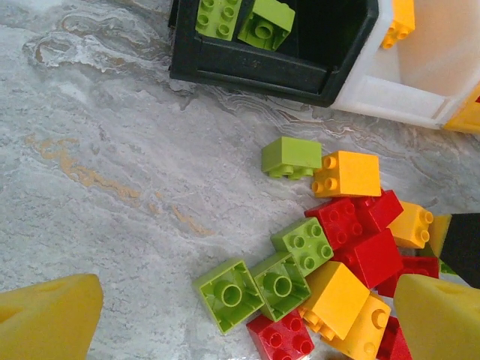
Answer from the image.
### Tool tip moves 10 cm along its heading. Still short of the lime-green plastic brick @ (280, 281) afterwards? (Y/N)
N

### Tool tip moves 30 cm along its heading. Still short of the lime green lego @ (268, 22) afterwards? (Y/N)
N

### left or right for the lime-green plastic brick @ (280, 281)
right

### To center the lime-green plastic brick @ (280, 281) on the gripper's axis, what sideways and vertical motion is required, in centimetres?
right by 2.3 cm; down by 7.4 cm

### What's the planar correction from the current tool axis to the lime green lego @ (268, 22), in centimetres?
right by 1.5 cm; up by 8.4 cm

